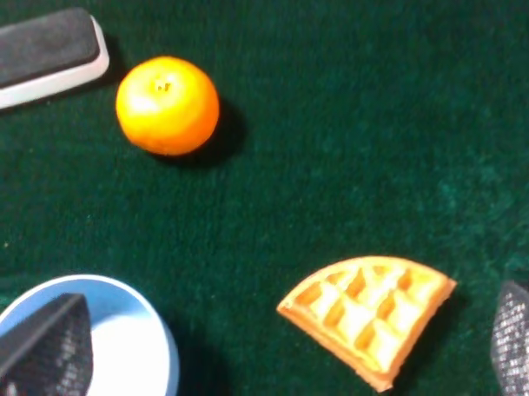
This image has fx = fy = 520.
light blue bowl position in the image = (105,283)
